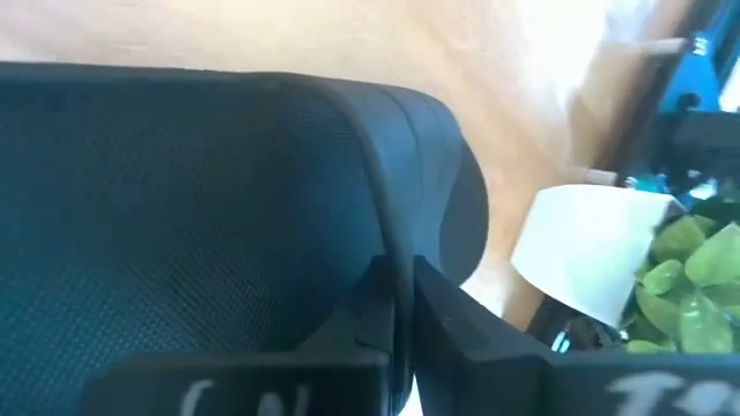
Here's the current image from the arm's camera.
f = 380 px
1. How far is the black rubber slide at column 208, row 220 from me, looking through this camera? No need to be exact.
around 4 inches
2. Is point column 587, row 123 farther from the camera than point column 269, row 17? Yes or no?
yes
3. What's the z-distance of point column 697, row 101 from the camera? No need to be exact.
around 10 inches
4. Of the two, point column 209, row 97 and point column 597, row 45, which one is farther back?
point column 597, row 45
5. How far into the scene is point column 606, row 199, counting from the camera? No need to be exact.
around 8 inches
